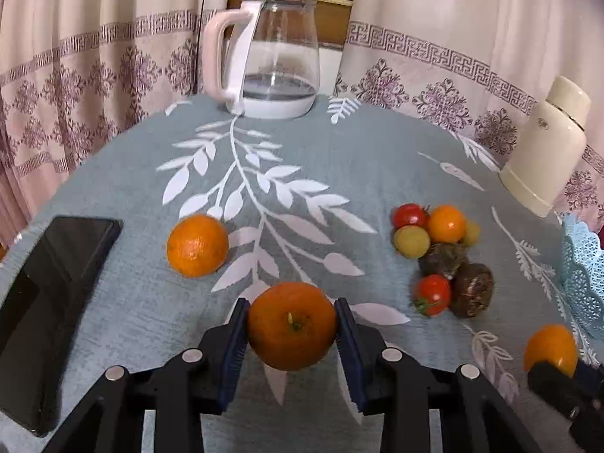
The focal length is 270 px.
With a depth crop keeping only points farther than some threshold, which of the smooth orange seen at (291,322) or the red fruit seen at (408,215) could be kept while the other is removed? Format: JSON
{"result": "the red fruit"}
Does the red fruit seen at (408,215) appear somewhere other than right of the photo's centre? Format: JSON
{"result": "no"}
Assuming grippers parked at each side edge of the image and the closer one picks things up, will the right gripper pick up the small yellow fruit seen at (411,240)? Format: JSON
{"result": "yes"}
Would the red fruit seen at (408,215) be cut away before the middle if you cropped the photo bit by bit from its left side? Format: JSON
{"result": "no"}
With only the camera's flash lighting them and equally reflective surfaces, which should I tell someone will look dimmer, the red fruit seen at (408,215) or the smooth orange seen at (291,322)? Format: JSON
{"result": "the red fruit"}
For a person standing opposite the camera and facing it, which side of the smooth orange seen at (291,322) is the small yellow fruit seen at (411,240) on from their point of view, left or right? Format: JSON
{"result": "left"}
